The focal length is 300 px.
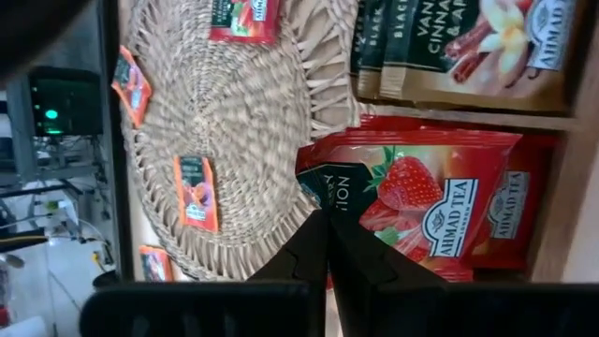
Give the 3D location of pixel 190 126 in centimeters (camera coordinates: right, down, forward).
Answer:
(-11.4, -4.5, 31.1)

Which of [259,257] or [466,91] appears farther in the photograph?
[259,257]

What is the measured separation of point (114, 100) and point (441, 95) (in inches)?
16.81

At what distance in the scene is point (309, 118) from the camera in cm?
22.0

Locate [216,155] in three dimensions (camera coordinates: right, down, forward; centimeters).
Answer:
(-8.1, -1.5, 29.0)

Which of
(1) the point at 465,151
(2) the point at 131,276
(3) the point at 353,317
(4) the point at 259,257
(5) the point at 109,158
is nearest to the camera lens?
(3) the point at 353,317

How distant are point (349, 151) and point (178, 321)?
0.079m

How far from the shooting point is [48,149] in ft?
8.599

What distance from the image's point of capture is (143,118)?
1.215 feet

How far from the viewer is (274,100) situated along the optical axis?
23.7 cm

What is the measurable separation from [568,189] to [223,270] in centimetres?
28.8

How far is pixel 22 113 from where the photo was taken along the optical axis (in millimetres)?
2223

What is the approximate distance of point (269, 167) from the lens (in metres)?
0.251

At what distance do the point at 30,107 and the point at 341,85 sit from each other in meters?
2.931

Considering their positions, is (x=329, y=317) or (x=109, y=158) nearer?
(x=329, y=317)

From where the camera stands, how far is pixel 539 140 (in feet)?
0.361

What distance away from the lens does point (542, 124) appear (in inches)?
4.17
